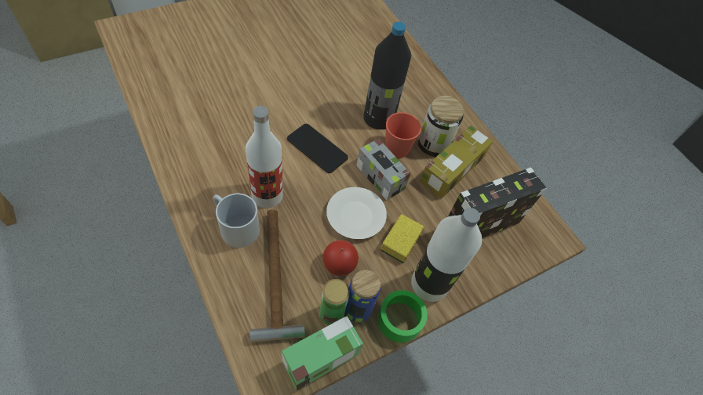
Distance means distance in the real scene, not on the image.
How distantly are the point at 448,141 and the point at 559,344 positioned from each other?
1.21m

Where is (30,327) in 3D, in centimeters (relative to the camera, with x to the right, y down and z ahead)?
(-119.4, 48.5, 183.9)

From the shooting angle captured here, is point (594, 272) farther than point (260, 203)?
Yes

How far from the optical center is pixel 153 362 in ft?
5.96

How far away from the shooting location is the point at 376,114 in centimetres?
131.0

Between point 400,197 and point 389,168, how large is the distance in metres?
0.09

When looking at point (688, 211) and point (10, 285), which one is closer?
point (10, 285)

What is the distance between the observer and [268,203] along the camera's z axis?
3.853 feet

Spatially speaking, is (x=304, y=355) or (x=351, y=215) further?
(x=351, y=215)

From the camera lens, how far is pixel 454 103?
1.23 meters

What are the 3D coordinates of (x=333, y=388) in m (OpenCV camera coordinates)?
(-0.065, 0.707, 1.833)

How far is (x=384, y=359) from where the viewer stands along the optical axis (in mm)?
1908

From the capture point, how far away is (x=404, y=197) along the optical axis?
1248 mm

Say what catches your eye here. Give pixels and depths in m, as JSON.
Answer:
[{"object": "jar", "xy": [362, 295], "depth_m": 0.940}, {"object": "phone", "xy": [318, 148], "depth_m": 1.292}, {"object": "box", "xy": [455, 161], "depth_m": 1.239}, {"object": "plate", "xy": [356, 212], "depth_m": 1.205}]

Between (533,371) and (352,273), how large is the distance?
1197 mm

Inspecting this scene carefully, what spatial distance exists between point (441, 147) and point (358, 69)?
1.243 feet

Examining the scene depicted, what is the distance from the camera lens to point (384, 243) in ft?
3.71

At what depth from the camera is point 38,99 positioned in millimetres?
2407
